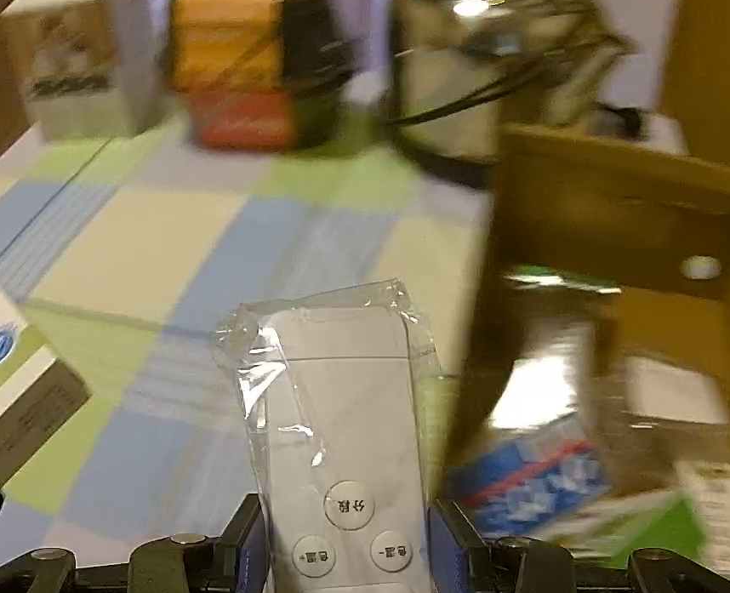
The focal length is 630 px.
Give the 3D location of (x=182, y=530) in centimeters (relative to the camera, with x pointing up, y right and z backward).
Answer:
(-14.0, -11.1, -35.6)

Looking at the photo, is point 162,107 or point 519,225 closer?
point 519,225

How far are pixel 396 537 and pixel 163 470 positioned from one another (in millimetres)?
297

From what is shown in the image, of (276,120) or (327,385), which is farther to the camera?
(276,120)

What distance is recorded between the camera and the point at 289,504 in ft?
0.431

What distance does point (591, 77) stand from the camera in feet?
1.546

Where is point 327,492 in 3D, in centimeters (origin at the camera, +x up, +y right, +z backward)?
(-4.2, -0.8, -13.3)

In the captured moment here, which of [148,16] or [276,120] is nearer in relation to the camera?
[276,120]

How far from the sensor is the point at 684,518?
23.5 cm

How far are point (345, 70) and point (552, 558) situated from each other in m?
0.559

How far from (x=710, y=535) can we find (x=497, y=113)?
38.4 cm

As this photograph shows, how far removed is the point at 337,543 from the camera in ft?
0.422

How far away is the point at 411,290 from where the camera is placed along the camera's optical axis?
50.1 centimetres

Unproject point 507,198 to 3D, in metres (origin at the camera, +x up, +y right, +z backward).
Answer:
(0.076, 0.108, -0.475)

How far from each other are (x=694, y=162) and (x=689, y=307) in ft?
0.433

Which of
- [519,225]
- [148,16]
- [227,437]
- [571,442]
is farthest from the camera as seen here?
[148,16]

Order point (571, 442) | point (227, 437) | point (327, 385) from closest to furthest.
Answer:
point (327, 385), point (571, 442), point (227, 437)

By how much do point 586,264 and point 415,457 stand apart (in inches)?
15.75

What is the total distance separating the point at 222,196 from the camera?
1.964 ft

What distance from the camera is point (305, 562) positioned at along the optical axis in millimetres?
126

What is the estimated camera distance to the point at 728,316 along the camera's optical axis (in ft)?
1.500

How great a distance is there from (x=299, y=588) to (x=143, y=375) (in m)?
0.354

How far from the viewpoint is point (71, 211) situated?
1.950 ft
